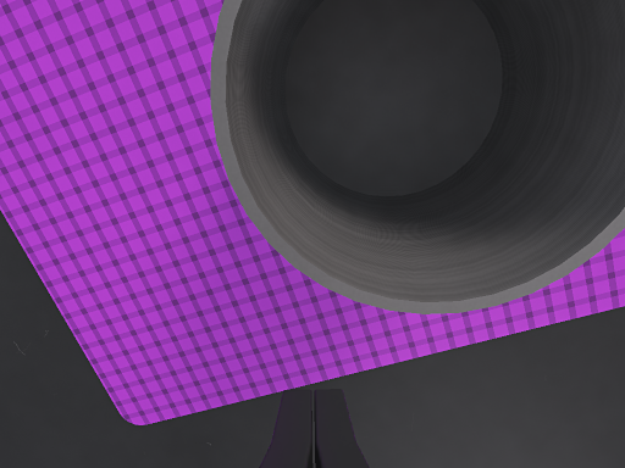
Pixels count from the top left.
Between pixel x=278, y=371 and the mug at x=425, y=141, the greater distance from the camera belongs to pixel x=278, y=371.
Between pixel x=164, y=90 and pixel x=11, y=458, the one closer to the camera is pixel x=164, y=90.
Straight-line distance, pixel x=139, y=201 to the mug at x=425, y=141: 0.128 m.
